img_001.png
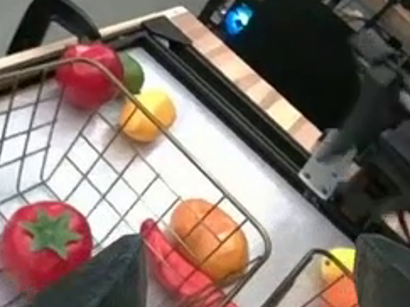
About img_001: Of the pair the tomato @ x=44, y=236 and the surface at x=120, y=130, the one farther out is the surface at x=120, y=130.
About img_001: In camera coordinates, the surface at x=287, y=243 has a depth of 0.645 meters.
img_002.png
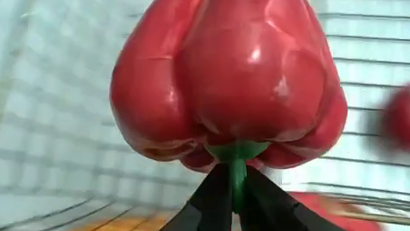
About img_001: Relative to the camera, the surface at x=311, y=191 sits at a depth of 0.734 meters.
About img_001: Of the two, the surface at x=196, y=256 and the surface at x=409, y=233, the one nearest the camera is the surface at x=196, y=256.
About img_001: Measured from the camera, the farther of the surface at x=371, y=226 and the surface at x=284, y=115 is the surface at x=284, y=115.
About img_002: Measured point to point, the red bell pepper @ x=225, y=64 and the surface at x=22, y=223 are 0.347 meters apart.
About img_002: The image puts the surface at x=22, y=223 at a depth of 0.321 meters.
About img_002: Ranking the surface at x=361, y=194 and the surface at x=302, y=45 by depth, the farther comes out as the surface at x=361, y=194.
